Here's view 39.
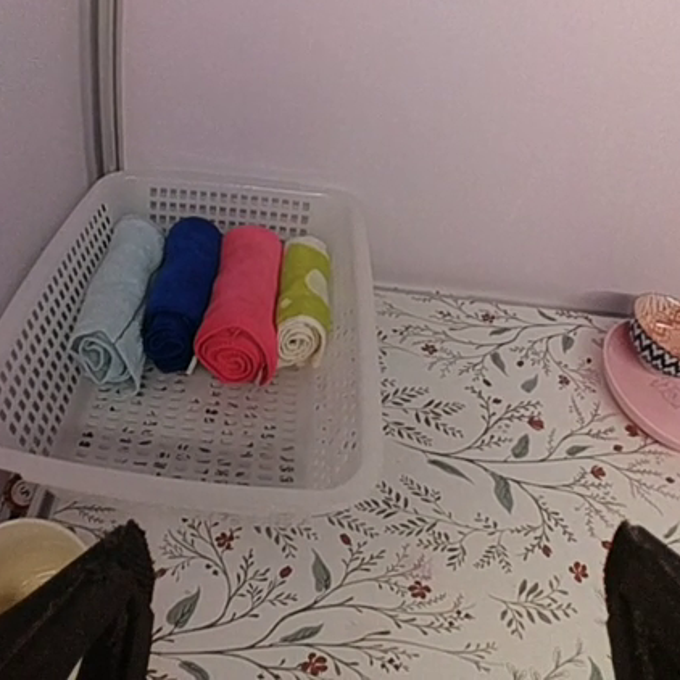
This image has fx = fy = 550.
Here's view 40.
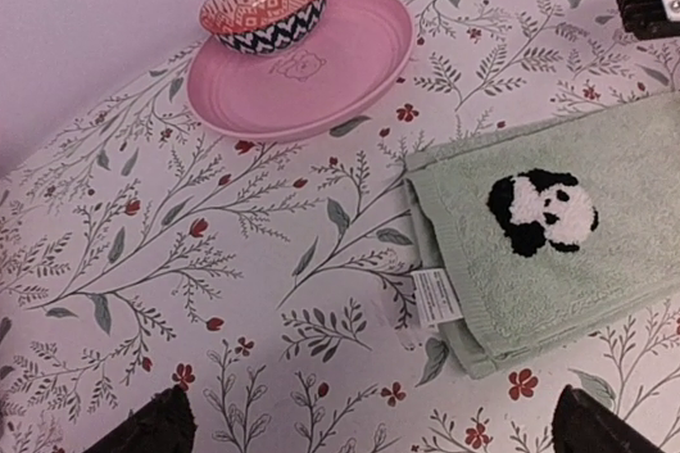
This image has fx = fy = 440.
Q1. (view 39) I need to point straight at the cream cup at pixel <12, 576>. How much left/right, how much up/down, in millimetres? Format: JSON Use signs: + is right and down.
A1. {"right_mm": -221, "down_mm": 179}

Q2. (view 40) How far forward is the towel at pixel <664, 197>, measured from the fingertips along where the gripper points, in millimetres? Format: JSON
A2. {"result_mm": 157}

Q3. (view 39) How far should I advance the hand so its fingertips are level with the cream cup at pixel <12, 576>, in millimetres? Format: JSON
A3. {"result_mm": 87}

